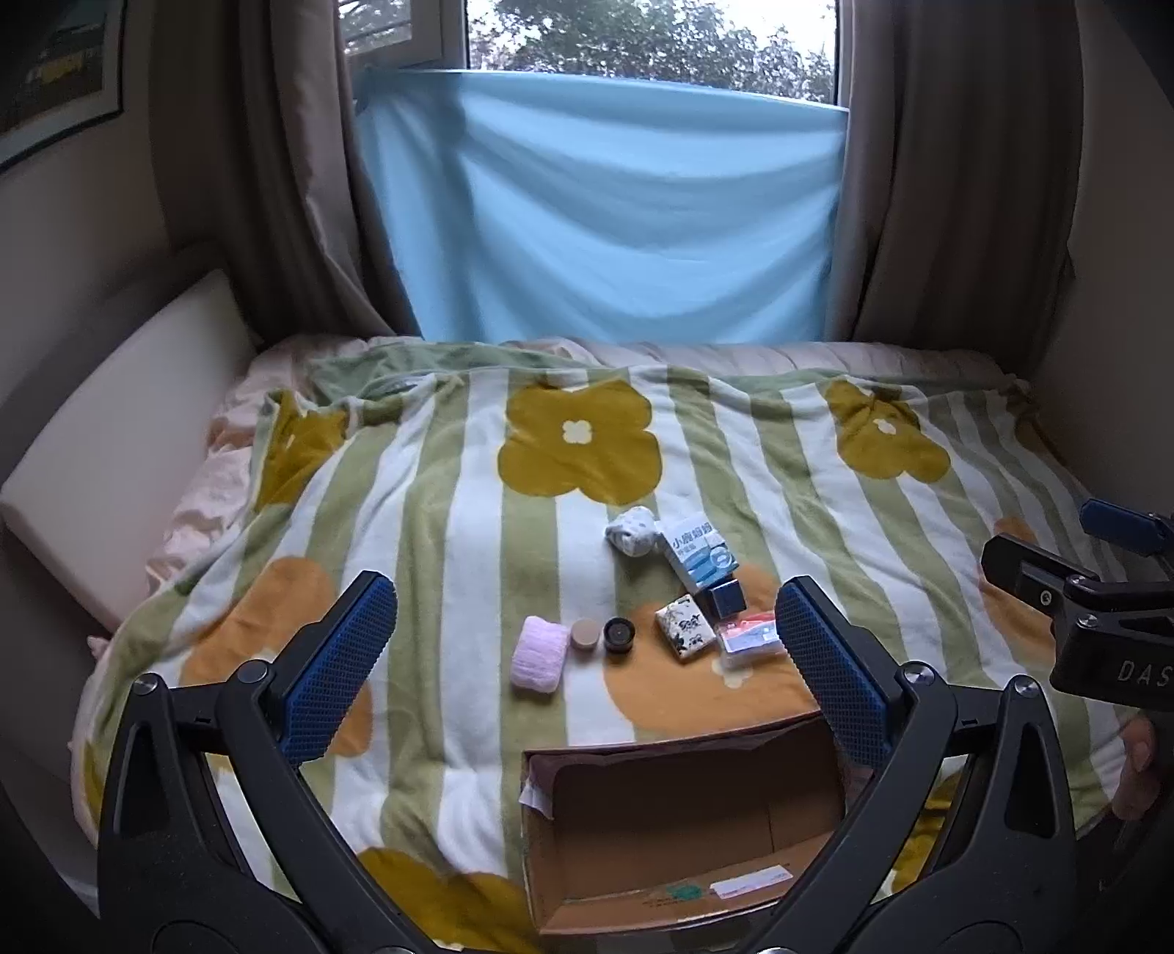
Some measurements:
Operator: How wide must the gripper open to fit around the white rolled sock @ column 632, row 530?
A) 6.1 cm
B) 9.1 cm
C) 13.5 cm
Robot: A) 6.1 cm
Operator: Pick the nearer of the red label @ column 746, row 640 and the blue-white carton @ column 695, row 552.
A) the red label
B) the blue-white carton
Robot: A) the red label
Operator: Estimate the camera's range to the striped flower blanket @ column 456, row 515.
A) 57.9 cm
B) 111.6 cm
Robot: A) 57.9 cm
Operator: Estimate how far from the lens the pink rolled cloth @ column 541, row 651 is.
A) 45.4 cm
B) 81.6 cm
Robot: A) 45.4 cm
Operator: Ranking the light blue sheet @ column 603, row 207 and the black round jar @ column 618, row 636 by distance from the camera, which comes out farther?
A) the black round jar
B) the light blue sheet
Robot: B) the light blue sheet
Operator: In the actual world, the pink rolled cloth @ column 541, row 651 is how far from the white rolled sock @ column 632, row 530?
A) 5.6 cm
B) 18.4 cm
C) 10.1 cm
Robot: B) 18.4 cm
